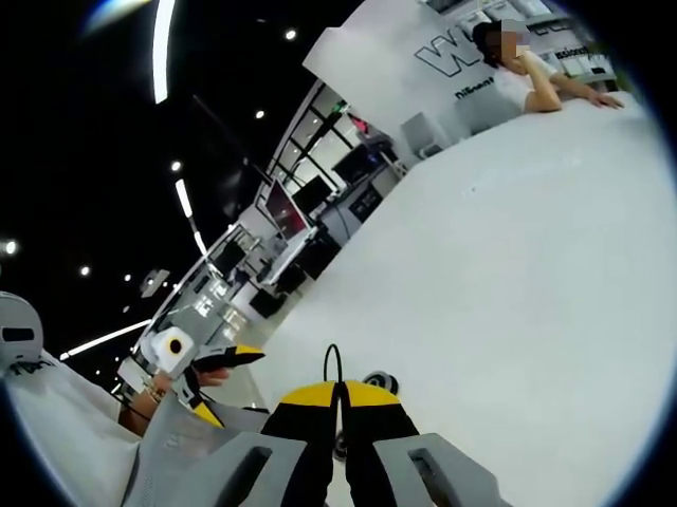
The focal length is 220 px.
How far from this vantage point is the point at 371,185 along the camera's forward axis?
2234 millimetres

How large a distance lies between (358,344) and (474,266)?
20.1 cm

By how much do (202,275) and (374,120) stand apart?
5.037 m

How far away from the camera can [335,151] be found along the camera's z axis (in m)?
3.464

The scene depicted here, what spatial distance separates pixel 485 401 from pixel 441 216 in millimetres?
388

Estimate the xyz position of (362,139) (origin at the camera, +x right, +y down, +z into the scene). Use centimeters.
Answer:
(24.4, -148.5, 220.8)

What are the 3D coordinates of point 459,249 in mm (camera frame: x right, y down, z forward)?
(184, -33, 310)

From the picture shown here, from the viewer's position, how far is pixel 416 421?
0.165 meters

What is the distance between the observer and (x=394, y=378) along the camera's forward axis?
21.5cm

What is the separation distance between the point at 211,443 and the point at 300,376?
0.656ft

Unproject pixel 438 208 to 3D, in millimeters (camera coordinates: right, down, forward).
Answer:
(226, -145, 469)

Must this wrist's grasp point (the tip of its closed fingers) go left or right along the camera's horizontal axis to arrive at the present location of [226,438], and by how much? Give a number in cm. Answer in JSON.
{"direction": "left", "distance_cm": 17.7}

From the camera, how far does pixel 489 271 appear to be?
23.3 centimetres

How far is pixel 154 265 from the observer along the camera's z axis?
333.7 centimetres

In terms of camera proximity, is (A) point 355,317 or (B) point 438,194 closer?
(A) point 355,317

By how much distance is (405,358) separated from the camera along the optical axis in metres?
0.238

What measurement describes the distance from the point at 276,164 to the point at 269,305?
295.3 centimetres

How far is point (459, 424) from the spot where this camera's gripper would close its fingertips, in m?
0.115

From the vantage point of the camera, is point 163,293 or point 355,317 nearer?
point 355,317

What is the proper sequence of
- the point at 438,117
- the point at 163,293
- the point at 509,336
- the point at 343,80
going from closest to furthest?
the point at 509,336 → the point at 438,117 → the point at 343,80 → the point at 163,293

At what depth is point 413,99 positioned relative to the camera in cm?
161.5

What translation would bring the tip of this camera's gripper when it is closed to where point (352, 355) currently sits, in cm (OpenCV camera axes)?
(1.4, 6.1, 18.5)

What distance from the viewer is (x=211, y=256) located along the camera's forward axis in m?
4.950

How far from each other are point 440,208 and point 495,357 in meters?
0.386

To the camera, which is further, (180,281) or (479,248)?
(180,281)

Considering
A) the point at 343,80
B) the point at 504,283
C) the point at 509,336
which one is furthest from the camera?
the point at 343,80

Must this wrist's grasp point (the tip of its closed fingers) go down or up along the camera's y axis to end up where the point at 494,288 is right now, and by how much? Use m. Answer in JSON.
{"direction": "up", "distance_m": 0.042}
